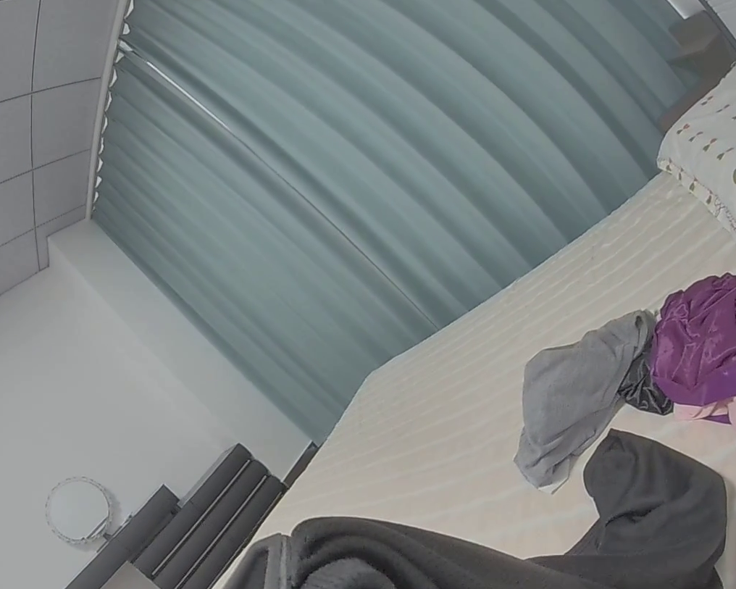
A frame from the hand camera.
[request] depth from camera for the point at (248, 246)
Give it in m. Round it. Answer in a sentence.
[reply] The distance between the camera and the point at (248, 246) comes out to 2.2 m.
[request] What's the distance between the point at (248, 246) and the point at (208, 183) (m)? Round it. Reply in plain English.
[reply] Straight-line distance, the point at (248, 246) to the point at (208, 183): 0.5 m.
[request] distance from camera to the point at (20, 295) (m)? Round it. Answer in a sentence.
[reply] The z-distance from the camera to the point at (20, 295) is 2.4 m.
[request] From the camera's point of view, which is nearer: the point at (208, 183) or the point at (69, 215)? Answer in a sentence.
[reply] For the point at (208, 183) versus the point at (69, 215), closer to the camera is the point at (208, 183).
[request] Looking at this photo, what's the depth of the point at (253, 131) (m)? Round it. Answer in a sentence.
[reply] From the lens, the point at (253, 131) is about 1.8 m away.
[request] How far does the camera sit from the point at (101, 185) (m)? Round it. Answer in a sentence.
[reply] The z-distance from the camera to the point at (101, 185) is 2.5 m.
[request] how far the point at (27, 46) from the point at (101, 185)
Give it in m. Round it. Answer in a sentence.
[reply] The segment joining the point at (27, 46) and the point at (101, 185) has a length of 1.4 m.
[request] Straight-line distance, the point at (20, 295) to the point at (69, 215) (m)? Round it. Answer in a sentence.
[reply] The straight-line distance between the point at (20, 295) and the point at (69, 215) is 0.8 m.
